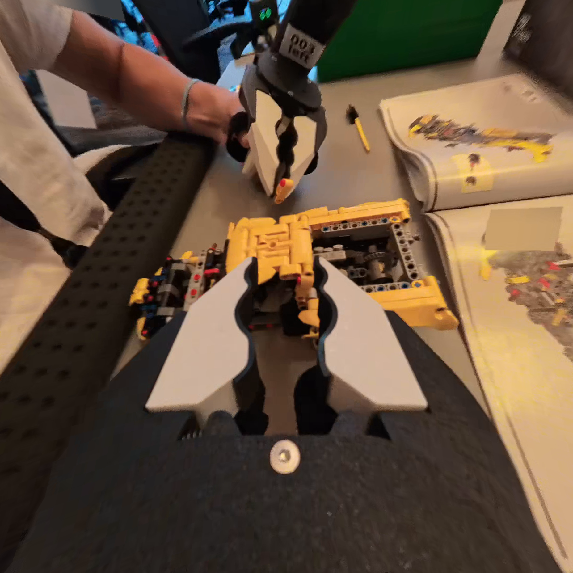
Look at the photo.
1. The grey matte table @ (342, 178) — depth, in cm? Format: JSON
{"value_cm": 31.1}
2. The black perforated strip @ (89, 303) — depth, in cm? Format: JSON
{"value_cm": 24.6}
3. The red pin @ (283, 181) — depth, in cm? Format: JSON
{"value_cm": 19.8}
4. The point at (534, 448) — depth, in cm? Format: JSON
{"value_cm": 14.6}
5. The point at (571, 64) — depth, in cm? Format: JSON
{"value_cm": 30.0}
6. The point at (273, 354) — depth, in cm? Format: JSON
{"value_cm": 20.6}
